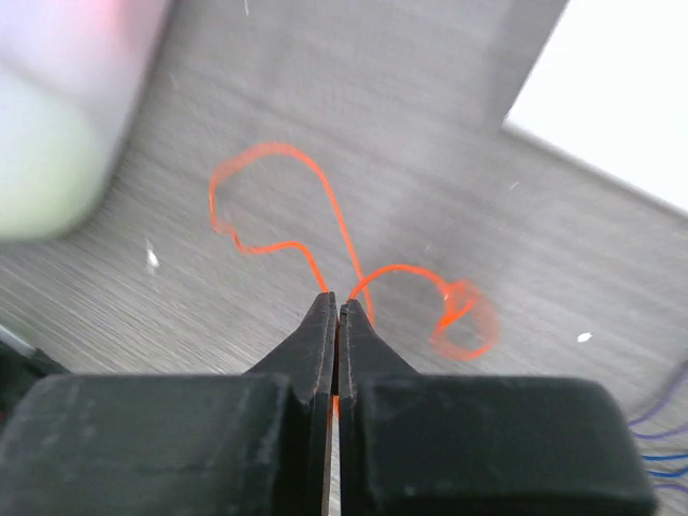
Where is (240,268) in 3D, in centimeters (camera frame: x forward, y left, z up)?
(27.6, 6.9, -0.7)

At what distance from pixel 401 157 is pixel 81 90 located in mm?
190

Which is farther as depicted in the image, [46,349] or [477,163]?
[46,349]

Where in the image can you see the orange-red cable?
[274,151]

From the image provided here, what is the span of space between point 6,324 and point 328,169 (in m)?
0.262

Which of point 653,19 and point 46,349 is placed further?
point 46,349

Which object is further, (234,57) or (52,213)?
(234,57)

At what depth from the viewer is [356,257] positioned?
0.263 meters

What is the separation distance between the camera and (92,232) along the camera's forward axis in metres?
0.297

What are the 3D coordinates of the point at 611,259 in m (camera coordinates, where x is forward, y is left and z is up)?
(0.237, -0.151, -0.001)

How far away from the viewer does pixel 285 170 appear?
0.275 metres

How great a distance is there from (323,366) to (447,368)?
0.181 meters

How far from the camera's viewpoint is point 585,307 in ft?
0.781

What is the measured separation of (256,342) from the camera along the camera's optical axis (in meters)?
0.271

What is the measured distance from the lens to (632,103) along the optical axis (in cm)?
23.9

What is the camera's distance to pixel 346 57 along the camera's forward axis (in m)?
0.272

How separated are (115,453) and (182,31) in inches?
13.03

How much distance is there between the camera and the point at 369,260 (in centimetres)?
26.2
